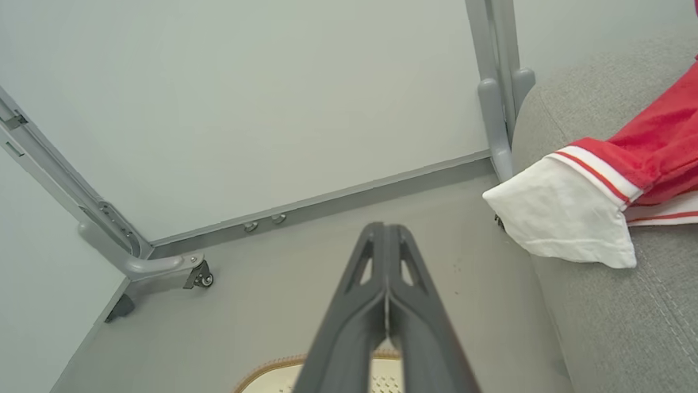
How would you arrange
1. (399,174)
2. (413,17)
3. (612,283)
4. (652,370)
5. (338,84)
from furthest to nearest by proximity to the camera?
(399,174) > (338,84) > (413,17) > (612,283) > (652,370)

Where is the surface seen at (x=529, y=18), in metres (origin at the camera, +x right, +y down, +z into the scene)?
(0.323, -0.318, 0.676)

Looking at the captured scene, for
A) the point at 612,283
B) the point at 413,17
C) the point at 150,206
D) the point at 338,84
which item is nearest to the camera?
the point at 612,283

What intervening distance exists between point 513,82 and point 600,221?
1.808 feet

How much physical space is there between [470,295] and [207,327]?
1.874ft

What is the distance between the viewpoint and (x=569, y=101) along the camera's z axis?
0.409m

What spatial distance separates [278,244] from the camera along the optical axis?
0.996 meters

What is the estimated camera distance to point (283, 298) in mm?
840

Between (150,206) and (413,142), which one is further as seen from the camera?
(150,206)

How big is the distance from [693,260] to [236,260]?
946mm

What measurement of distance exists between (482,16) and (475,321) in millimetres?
531

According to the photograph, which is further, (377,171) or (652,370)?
(377,171)

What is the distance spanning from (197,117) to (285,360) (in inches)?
22.47

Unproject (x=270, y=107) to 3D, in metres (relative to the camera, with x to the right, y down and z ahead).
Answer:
(-0.162, -0.186, 0.830)

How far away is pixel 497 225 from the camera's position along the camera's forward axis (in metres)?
0.760

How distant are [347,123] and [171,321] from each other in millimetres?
620

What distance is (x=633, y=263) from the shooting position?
0.813 ft

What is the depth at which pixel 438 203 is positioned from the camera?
2.882 ft

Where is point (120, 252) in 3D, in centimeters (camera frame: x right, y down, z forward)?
(-55.0, 13.5, 96.6)

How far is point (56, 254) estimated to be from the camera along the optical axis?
845mm

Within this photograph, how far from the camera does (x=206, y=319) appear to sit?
2.910 feet

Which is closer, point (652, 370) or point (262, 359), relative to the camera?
point (652, 370)

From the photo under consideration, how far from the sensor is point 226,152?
90.6 cm
